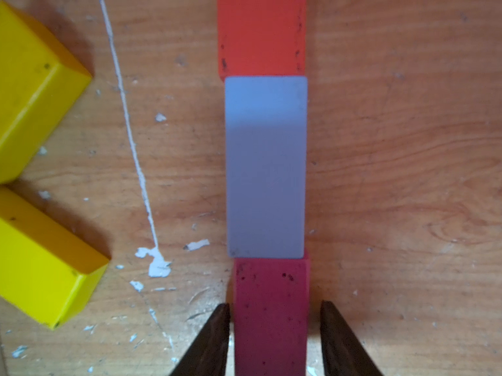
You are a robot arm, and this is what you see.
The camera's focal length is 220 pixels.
Treating the picture as a map oriented with south at the top, which is further south: the red block at <261, 36> or the grey-blue block at <266, 165>?
The red block
A scanner reads this picture one horizontal line at a time, beginning with the top line. Which of the grey-blue block at <266, 165> or the red block at <261, 36> does it reach first?
The red block
